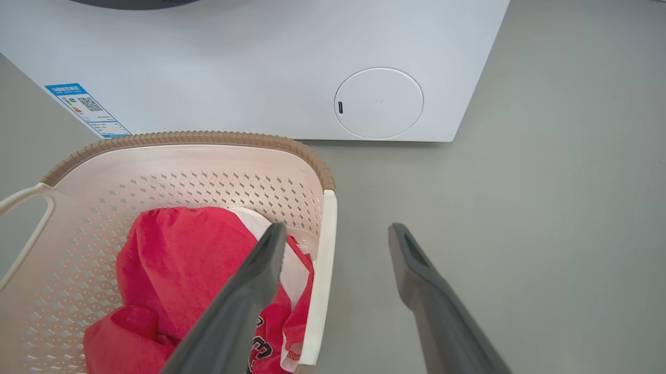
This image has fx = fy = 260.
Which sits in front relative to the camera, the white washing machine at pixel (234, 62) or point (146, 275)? point (146, 275)
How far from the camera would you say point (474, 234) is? roughly 13.1 in
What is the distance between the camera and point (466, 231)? roughly 13.2 in
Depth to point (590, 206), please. roughly 13.1 in
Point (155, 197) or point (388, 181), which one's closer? point (155, 197)
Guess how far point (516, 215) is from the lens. roughly 13.3 in
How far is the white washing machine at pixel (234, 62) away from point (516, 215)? roughly 16.1 in
